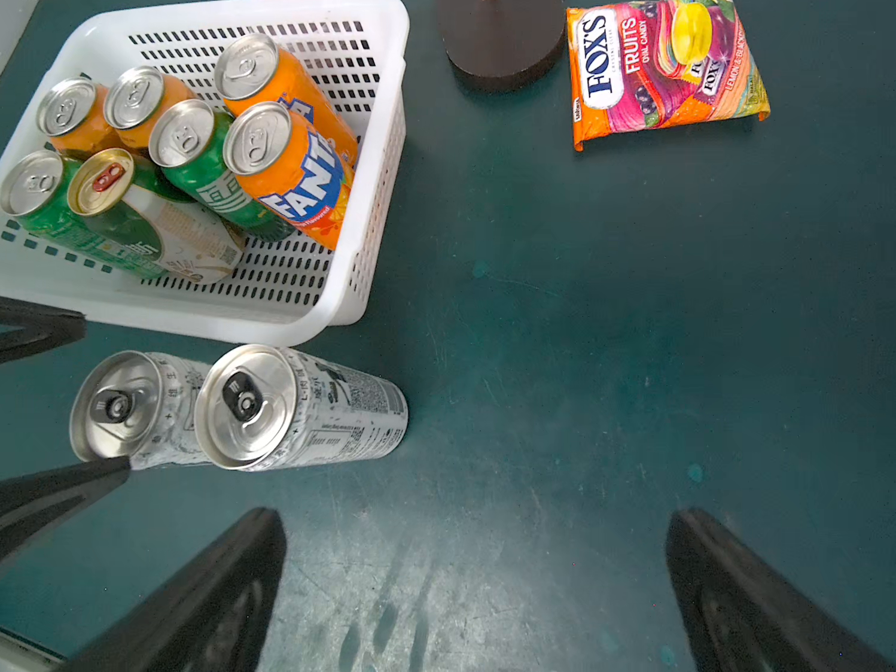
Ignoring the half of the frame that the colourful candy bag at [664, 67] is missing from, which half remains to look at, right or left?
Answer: right
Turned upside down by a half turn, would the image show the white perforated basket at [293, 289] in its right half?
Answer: yes
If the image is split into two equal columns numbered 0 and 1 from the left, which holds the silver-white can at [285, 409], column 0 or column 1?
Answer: column 0
